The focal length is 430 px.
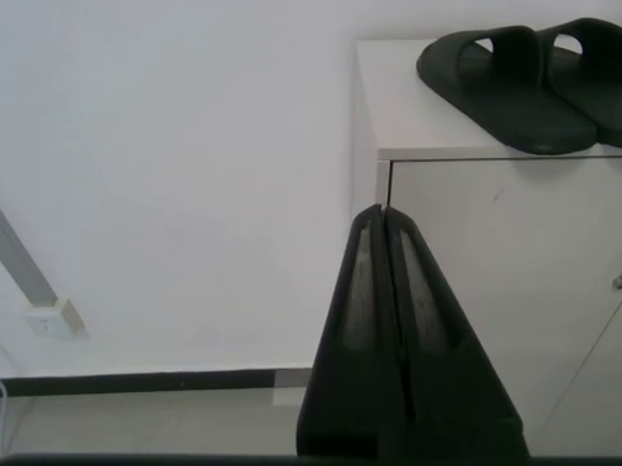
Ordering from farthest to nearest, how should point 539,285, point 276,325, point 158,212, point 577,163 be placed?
point 276,325 → point 158,212 → point 539,285 → point 577,163

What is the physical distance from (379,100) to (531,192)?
16.3 centimetres

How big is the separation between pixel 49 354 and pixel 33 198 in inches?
16.84

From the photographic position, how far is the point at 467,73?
0.40 metres

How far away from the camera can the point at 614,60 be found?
0.38 meters

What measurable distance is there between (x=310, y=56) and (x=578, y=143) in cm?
39.6

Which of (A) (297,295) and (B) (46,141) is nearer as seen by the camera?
(B) (46,141)

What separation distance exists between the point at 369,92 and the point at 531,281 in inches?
10.03

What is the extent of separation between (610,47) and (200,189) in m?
0.59

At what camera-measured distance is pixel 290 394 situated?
3.368 ft

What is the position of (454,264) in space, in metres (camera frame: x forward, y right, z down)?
(0.393, 0.137, 0.031)

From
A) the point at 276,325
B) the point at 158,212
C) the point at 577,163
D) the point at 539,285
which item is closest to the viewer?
the point at 577,163

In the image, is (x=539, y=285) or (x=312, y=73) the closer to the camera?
(x=539, y=285)

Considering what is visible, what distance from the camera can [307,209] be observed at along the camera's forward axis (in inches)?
28.59

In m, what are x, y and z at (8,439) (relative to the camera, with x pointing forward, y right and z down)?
(0.994, -0.689, 0.474)

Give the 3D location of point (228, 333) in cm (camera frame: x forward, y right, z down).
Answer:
(92.7, -18.1, 22.1)

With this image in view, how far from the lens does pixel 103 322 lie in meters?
0.91

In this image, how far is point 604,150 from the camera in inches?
12.52

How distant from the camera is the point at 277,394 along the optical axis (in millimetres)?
1029

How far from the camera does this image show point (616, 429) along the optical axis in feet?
2.06

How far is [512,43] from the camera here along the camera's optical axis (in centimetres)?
39.1

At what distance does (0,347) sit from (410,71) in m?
1.03

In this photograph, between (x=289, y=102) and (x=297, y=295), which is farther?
(x=297, y=295)
